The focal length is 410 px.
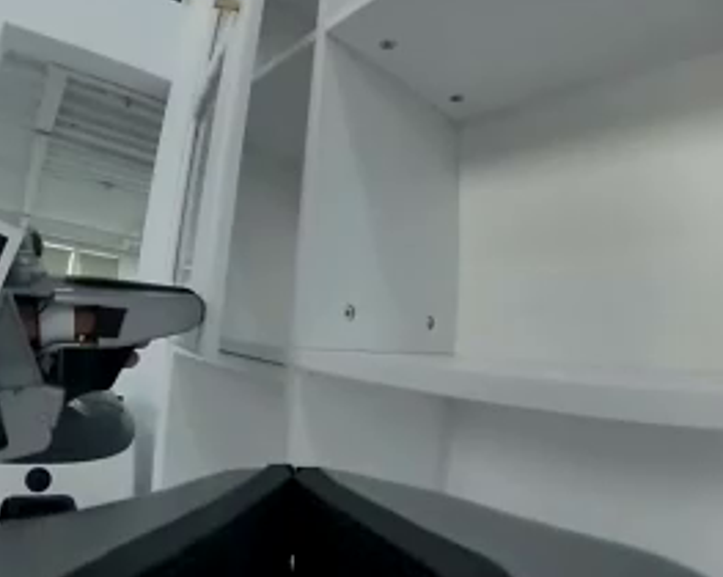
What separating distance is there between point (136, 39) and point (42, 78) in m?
0.690

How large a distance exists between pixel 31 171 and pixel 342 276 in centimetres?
322.5

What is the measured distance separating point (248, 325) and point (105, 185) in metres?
3.020

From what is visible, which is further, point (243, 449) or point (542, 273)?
point (243, 449)

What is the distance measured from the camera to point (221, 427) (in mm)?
551

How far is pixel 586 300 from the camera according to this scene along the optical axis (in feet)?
1.314

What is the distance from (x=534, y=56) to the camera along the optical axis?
377mm

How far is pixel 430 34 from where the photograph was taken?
1.177 ft

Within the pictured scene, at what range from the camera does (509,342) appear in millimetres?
450

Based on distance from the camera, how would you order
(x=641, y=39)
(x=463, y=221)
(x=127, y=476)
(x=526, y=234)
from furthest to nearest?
(x=127, y=476) > (x=463, y=221) > (x=526, y=234) > (x=641, y=39)

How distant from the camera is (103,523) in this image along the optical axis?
66 millimetres

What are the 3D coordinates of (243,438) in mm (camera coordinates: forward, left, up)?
(577, 169, -223)

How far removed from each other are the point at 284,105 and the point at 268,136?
0.092 metres

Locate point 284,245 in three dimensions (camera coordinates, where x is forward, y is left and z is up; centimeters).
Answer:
(65.3, 12.2, 6.8)

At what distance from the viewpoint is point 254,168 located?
0.614 m

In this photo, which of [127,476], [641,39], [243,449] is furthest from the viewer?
[127,476]

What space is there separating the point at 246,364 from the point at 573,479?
0.345m

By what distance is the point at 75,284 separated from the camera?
213 mm

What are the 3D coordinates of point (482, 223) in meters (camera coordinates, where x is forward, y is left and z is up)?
(0.488, -0.144, 0.075)

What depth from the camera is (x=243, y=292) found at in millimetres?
597

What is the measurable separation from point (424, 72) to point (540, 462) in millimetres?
431

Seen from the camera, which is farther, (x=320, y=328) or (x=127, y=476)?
(x=127, y=476)

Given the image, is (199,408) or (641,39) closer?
(641,39)
